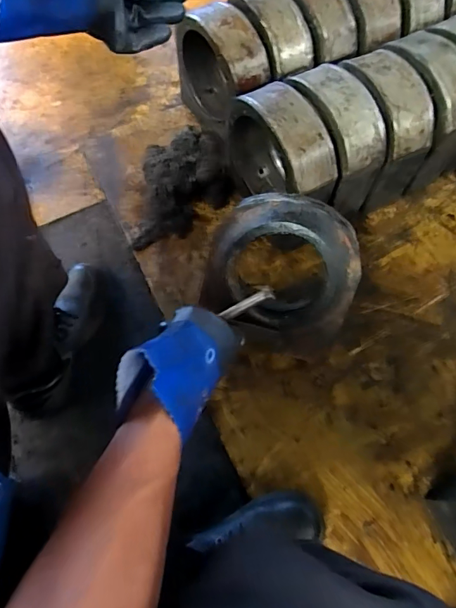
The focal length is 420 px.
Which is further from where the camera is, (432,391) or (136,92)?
(136,92)

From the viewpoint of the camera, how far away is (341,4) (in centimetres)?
77.2

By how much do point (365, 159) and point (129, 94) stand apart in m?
0.640

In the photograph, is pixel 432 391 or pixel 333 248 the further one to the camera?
pixel 432 391

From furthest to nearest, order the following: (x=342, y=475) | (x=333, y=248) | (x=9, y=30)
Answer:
(x=342, y=475), (x=333, y=248), (x=9, y=30)

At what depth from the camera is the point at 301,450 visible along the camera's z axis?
0.697m

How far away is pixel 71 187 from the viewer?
0.898 metres

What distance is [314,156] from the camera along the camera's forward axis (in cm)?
65.8

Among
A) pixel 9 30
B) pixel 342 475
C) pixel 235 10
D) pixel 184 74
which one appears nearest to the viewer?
pixel 9 30

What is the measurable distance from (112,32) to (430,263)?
26.96 inches

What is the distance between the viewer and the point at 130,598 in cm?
24.6

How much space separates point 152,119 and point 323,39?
41.6 cm

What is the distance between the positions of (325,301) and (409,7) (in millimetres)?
640

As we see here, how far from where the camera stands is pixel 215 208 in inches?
34.56

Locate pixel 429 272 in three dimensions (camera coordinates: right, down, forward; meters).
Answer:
(0.385, -0.061, 0.821)

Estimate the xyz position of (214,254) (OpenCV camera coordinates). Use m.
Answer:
(-0.021, -0.075, 0.633)

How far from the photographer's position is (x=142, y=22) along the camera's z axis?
1.526ft

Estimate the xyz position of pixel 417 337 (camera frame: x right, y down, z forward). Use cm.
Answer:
(33.8, 5.9, 76.9)

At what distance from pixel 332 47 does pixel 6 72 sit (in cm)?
81.1

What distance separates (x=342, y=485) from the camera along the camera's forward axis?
2.211ft

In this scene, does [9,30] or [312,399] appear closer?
[9,30]

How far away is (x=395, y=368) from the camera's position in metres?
0.742

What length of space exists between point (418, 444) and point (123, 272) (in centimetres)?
60.3
